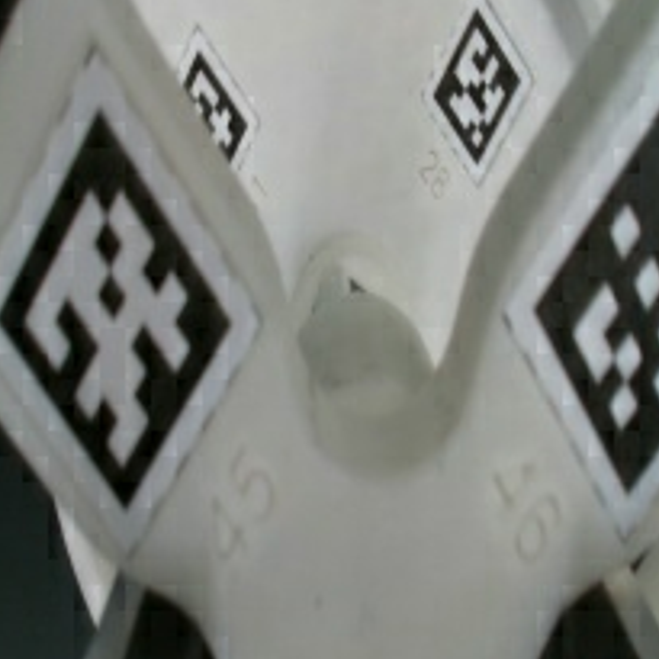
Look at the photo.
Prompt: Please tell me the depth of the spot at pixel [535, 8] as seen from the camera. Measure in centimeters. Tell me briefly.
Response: Roughly 17 centimetres.

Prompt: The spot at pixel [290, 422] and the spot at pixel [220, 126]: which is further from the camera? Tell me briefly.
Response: I'd go with the spot at pixel [220, 126].

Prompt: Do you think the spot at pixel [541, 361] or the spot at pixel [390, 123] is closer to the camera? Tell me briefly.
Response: The spot at pixel [541, 361].

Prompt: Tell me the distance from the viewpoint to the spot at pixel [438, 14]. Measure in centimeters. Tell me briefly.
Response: I'd estimate 17 centimetres.

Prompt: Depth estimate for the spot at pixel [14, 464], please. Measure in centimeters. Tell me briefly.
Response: Close to 19 centimetres.

